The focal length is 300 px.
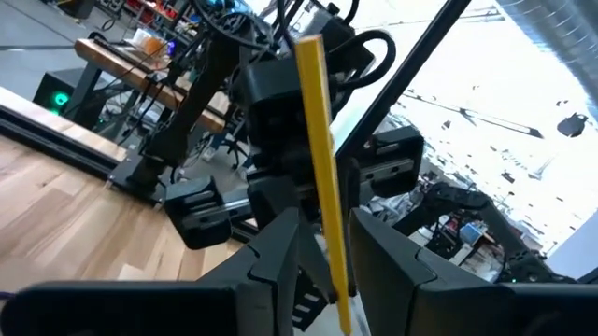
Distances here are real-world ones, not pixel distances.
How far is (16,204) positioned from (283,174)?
495mm

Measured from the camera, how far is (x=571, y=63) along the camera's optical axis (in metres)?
2.67

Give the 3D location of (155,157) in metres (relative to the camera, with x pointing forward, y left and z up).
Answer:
(0.654, 0.315, 0.029)

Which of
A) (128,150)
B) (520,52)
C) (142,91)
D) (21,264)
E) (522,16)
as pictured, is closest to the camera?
(21,264)

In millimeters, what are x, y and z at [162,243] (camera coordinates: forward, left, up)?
(583, 268, -140)

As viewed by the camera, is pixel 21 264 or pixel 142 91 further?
pixel 142 91

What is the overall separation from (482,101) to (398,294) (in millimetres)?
4884

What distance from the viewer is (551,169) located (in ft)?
11.81

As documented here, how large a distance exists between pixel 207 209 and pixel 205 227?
0.01 meters

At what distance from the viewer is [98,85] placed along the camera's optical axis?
5.360 ft

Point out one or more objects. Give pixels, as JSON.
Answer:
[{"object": "pencil", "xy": [318, 140]}]

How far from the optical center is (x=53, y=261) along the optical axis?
421mm

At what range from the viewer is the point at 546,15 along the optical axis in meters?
2.44

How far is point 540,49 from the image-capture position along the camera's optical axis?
272.6 cm

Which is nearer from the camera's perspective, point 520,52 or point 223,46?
point 223,46

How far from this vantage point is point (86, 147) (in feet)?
2.18

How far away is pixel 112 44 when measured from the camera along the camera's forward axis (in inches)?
64.31

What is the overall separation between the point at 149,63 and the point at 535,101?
410.0 cm
